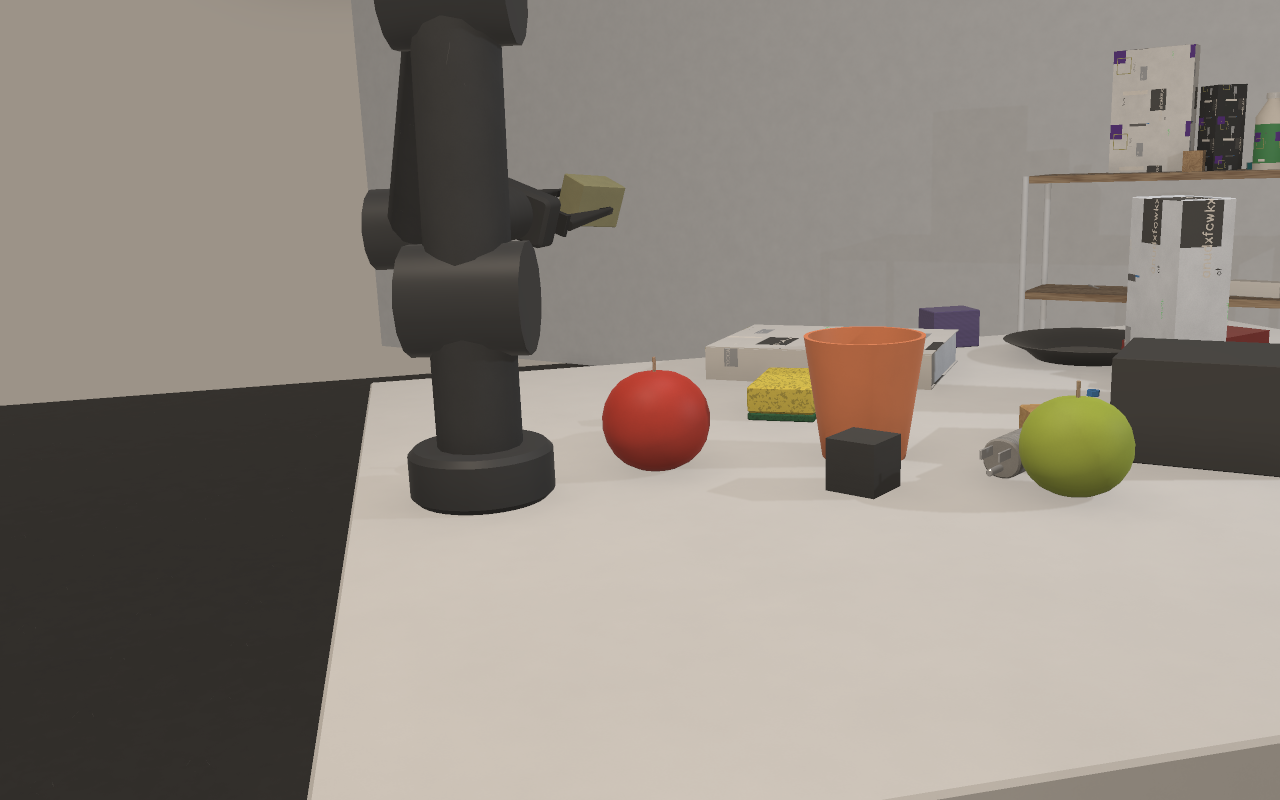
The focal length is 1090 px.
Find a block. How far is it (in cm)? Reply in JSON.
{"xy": [953, 320], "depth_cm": 120.4}
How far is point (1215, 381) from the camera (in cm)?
70.7
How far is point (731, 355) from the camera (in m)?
1.07
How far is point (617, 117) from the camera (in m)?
5.08
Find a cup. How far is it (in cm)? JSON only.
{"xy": [864, 378], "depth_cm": 74.0}
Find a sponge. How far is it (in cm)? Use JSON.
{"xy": [781, 396], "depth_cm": 89.7}
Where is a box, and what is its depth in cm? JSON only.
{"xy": [1179, 267], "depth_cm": 83.5}
